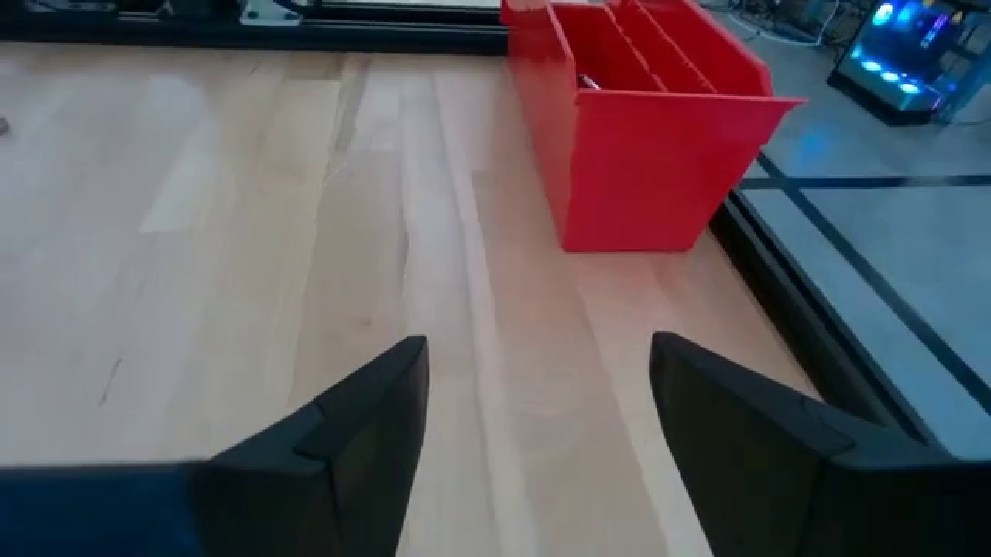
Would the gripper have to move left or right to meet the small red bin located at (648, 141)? Right
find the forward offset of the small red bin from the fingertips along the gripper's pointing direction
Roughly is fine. Roughly 14cm
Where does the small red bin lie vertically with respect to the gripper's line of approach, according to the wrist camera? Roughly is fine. Up by 3cm
